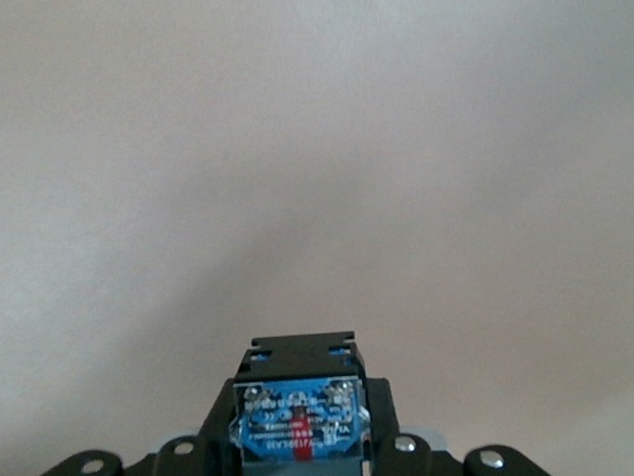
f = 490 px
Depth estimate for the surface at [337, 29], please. about 326 millimetres
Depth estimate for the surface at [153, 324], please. about 387 millimetres
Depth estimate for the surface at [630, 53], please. about 332 millimetres
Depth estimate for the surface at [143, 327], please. about 387 millimetres
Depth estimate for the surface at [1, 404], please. about 404 millimetres
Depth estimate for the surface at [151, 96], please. about 338 millimetres
